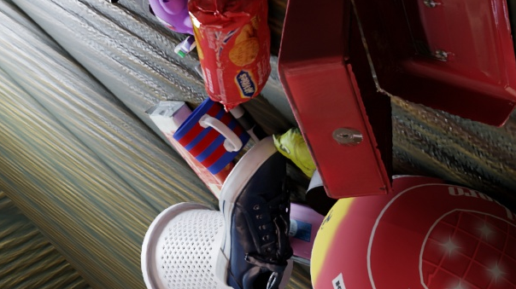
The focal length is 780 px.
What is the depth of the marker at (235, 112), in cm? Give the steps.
Edges: (198, 64), (262, 139)
Physical size across the line of sight: about 12.7 cm
Size in the image = sqrt((262 - 198)^2 + (139 - 64)^2) = 99 px
Distance = focal length * physical size / size in the image = 780 * 12.7 / 99 = 100.1 cm
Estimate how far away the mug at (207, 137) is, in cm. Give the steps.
Edges: (184, 120), (233, 164)
Physical size across the line of sight: about 8.7 cm
Size in the image = sqrt((233 - 184)^2 + (164 - 120)^2) = 66 px
Distance = focal length * physical size / size in the image = 780 * 8.7 / 66 = 102.8 cm
